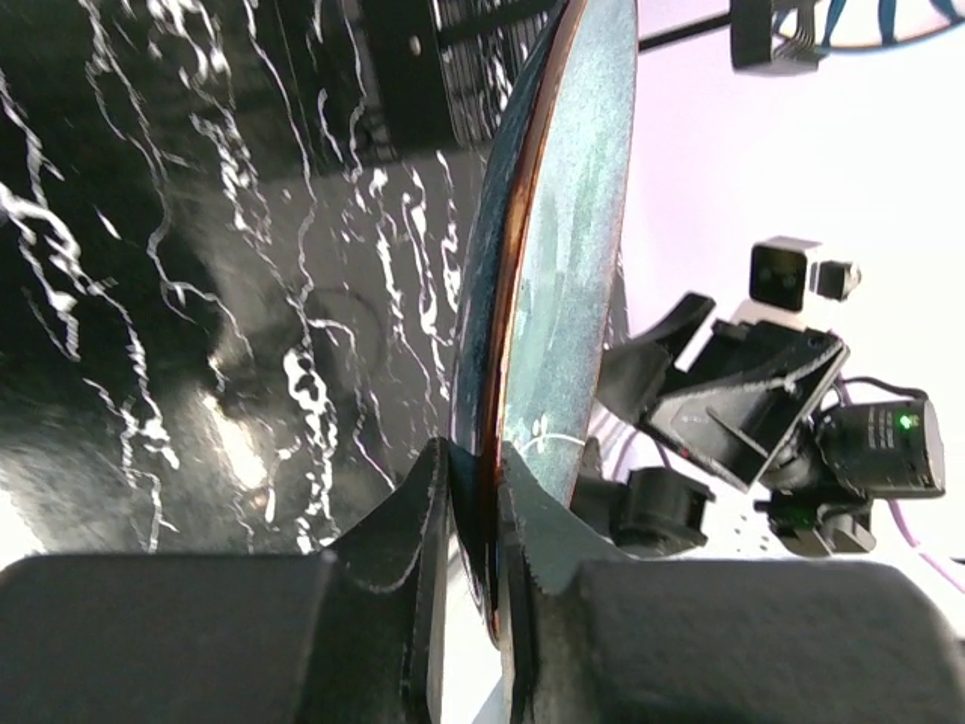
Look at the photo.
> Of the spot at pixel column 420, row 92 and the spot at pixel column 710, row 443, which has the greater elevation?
the spot at pixel column 710, row 443
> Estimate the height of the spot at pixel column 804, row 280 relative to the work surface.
25.3 centimeters
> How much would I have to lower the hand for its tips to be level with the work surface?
20.1 centimeters
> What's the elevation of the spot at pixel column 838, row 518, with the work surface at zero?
27.5 centimeters
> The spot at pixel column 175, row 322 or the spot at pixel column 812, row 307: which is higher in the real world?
the spot at pixel column 812, row 307
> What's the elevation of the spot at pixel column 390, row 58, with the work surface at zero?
3.5 centimeters
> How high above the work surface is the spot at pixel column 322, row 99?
0.0 centimeters
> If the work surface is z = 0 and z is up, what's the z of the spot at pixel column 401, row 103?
3.7 centimeters
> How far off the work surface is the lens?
28.2 centimeters
